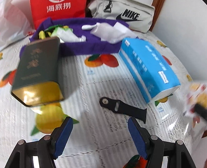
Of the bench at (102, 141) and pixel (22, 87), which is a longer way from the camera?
Between the bench at (102, 141) and pixel (22, 87), the greater distance from the camera belongs to the bench at (102, 141).

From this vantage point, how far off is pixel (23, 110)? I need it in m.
Looking through the camera, pixel (23, 110) is about 0.128 meters away.

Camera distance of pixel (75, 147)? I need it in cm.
From the lens, pixel (75, 147) is about 11.5 centimeters away.

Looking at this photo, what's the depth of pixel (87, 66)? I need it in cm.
The estimated depth of pixel (87, 66) from the camera is 21.1 centimeters.

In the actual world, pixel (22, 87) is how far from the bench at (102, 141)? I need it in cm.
Measured in 3D, the distance from pixel (22, 87) to the bench at (102, 141) is 13.9 centimeters.

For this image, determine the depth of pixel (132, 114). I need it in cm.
The z-distance from the camera to pixel (132, 114) is 16.3 centimeters.

